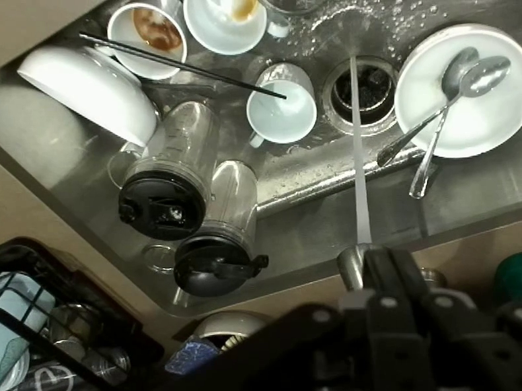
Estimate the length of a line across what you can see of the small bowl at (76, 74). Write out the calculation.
Real size ≈ 7.7 cm
Edge pixels: (78, 113), (112, 59)
Apparent size = √((112 − 78)² + (113 − 59)²) = 64 px
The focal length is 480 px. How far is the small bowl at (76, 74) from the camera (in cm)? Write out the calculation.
Depth = focal length × real size / apparent size = 480 × 7.7 / 64 = 57.8 cm
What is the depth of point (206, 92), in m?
0.64
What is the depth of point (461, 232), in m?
0.58
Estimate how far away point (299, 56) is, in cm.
59.2
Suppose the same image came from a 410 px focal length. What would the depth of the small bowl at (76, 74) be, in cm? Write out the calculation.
Depth = focal length × real size / apparent size = 410 × 7.7 / 64 = 49.3 cm
